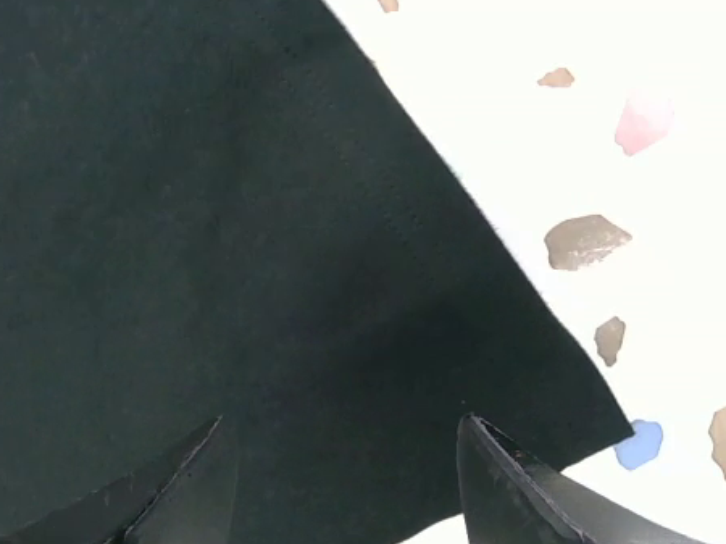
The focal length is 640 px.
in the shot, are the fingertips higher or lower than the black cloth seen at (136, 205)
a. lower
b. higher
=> a. lower
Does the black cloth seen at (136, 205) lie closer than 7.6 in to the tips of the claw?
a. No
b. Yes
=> b. Yes
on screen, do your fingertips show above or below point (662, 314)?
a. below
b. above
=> a. below
